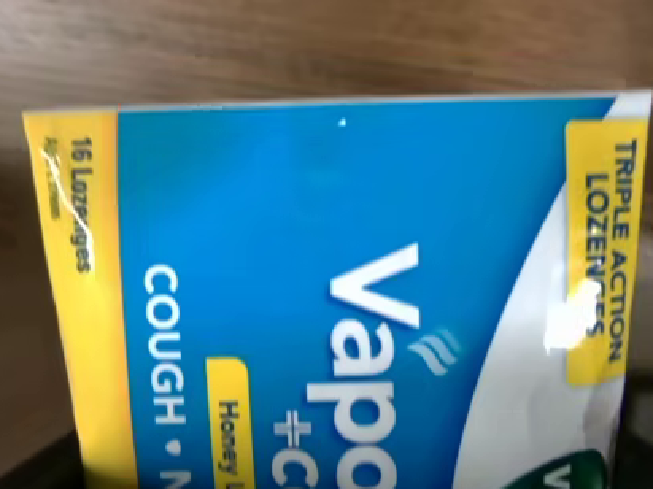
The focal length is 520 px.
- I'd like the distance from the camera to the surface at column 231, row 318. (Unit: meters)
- 0.068 meters.
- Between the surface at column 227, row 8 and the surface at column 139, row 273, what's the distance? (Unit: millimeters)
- 68 millimeters.
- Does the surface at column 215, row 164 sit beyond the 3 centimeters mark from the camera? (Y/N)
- Y.
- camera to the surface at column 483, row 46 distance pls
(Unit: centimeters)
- 10.6 centimeters.
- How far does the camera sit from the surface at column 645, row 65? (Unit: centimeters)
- 10.4 centimeters.
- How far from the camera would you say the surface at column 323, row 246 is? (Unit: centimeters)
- 6.6 centimeters.
